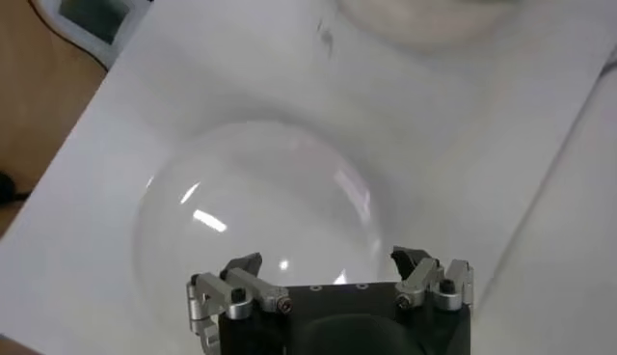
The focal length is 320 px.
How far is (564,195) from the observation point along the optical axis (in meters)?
0.481

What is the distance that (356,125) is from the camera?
1.460 feet

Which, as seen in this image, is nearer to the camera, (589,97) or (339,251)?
(339,251)

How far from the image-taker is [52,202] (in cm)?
39.2

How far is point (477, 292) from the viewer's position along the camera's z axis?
47.1cm

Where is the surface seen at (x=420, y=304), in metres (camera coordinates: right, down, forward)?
(0.052, 0.057, 0.150)

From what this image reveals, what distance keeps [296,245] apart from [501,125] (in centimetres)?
35.4

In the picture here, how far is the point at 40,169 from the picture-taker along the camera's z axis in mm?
1028

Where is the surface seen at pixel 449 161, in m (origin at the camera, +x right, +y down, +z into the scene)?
(0.203, -0.032, 0.464)

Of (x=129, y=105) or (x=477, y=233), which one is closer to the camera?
(x=129, y=105)

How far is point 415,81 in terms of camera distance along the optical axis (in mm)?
457

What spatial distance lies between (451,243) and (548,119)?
24.6 cm

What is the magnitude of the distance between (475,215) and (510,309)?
152 millimetres

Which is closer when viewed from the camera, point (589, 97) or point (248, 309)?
point (248, 309)

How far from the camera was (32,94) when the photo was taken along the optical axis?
102.4cm

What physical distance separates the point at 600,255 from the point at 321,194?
45.2cm

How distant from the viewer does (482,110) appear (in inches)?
18.54

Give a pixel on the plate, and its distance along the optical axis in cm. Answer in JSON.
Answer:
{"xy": [260, 193], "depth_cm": 42.4}
